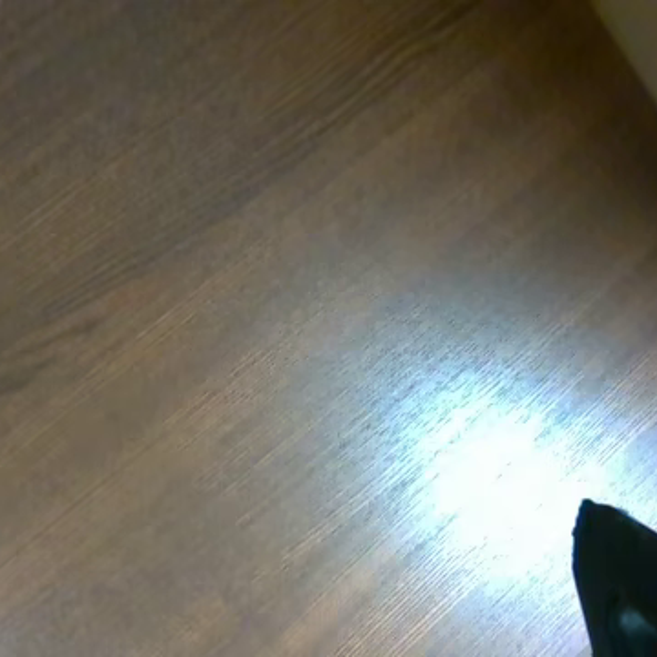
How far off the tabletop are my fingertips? Around 10.2 inches
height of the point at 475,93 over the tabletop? Around 0.0 inches
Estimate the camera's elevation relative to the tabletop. Around 13.9 inches
